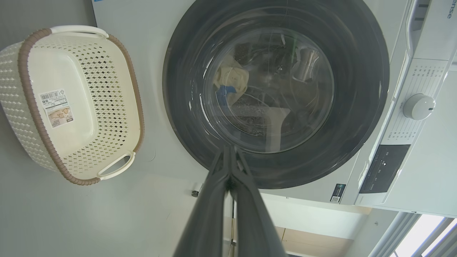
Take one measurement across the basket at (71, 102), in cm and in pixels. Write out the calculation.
Physical span ≈ 27.5 cm
Edges: (47, 29), (98, 181)
Span in the image = √((98 − 47)² + (181 − 29)²) = 160 px
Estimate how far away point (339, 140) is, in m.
0.38
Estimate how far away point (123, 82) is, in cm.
42.4
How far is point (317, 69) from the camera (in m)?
0.38
